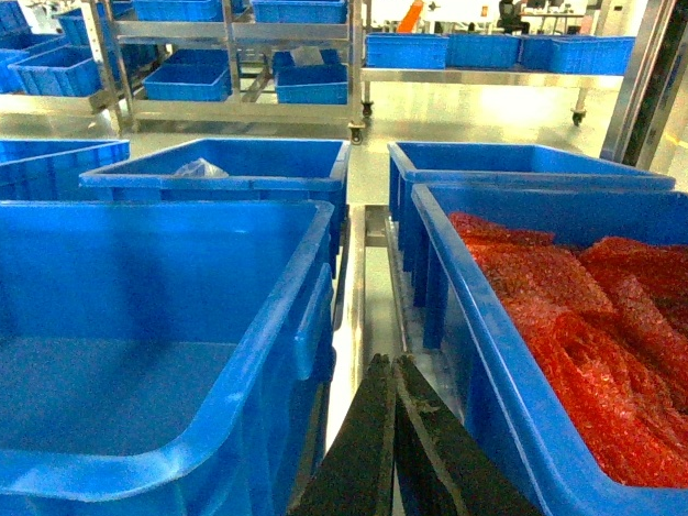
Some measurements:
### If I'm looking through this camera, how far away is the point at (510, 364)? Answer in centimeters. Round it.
19 cm

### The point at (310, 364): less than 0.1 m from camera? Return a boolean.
False

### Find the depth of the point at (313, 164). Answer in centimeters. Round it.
101 cm

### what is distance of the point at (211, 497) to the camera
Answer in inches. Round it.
6 in

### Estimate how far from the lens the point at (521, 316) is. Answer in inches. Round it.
15 in

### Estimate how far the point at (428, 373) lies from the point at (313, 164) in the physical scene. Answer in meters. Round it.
0.66 m

